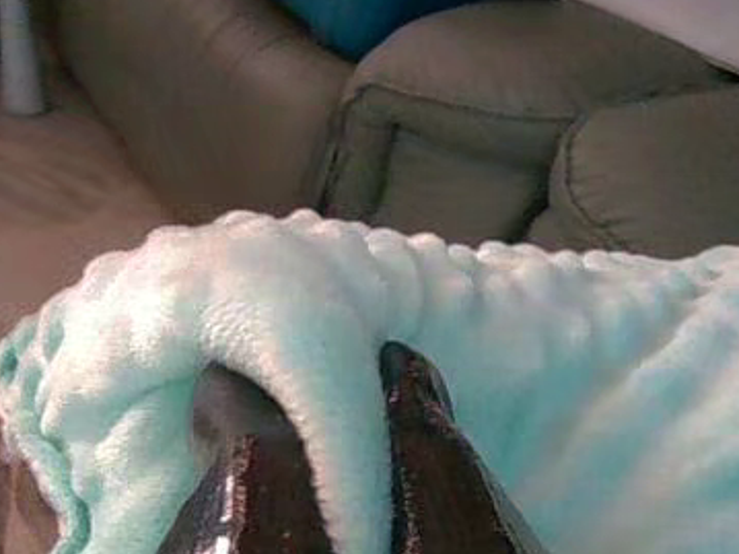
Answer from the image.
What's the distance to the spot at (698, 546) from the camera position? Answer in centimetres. about 10.6 centimetres
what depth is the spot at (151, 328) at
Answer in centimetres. about 9.8 centimetres
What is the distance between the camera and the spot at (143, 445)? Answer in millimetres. about 102 millimetres
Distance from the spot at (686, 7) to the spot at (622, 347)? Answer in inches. about 30.8 inches
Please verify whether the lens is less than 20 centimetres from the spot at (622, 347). yes
